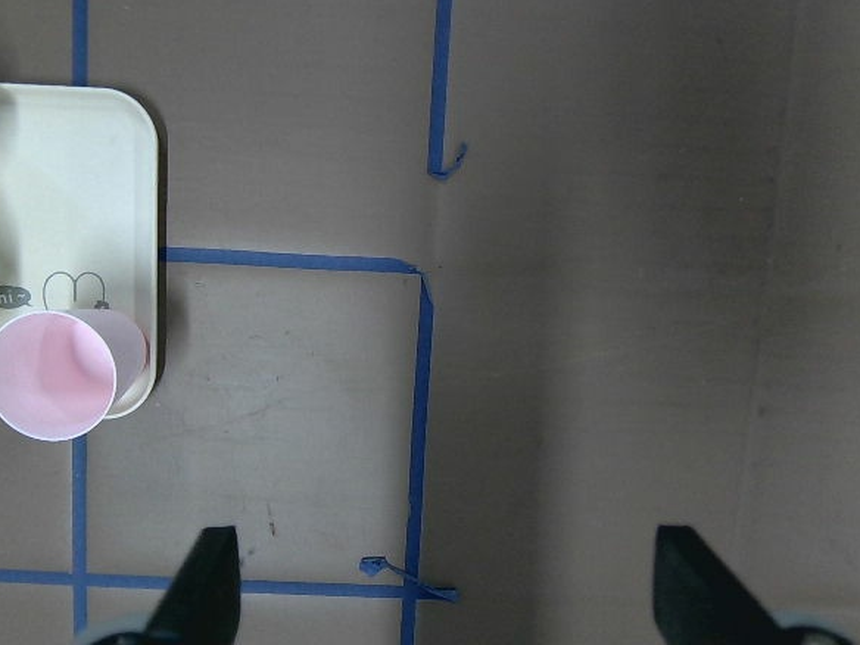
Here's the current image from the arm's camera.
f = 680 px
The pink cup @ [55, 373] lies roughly 37.4 cm from the fingertips.
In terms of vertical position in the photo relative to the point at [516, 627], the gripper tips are further up.
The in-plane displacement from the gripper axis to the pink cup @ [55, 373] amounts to 24.1 cm left and 2.7 cm down.
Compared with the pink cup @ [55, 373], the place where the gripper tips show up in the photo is lower.
